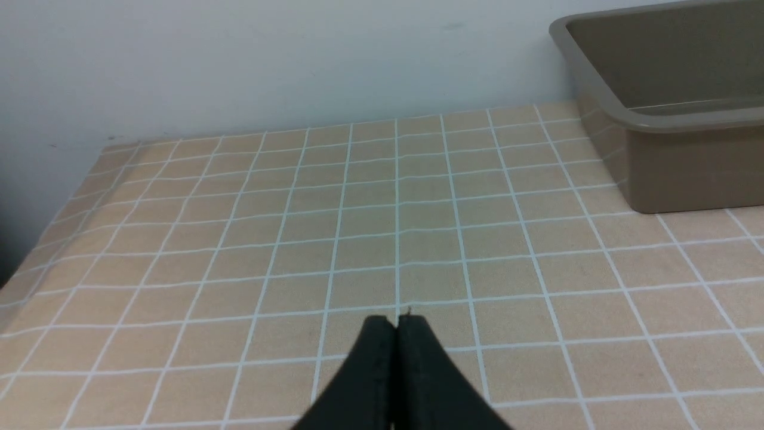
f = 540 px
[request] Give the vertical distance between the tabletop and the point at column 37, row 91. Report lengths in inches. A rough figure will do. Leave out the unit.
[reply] 3
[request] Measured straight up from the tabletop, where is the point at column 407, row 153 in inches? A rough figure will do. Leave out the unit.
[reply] 0
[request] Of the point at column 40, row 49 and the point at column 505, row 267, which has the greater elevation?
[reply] point at column 40, row 49
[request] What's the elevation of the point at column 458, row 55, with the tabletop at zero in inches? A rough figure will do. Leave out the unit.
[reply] 2
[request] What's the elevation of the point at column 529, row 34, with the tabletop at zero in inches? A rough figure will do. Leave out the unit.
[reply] 3
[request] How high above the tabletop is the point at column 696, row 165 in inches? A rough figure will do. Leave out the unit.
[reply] 2
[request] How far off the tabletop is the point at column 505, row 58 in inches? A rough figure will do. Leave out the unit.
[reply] 2
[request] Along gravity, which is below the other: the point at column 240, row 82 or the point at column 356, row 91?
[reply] point at column 356, row 91
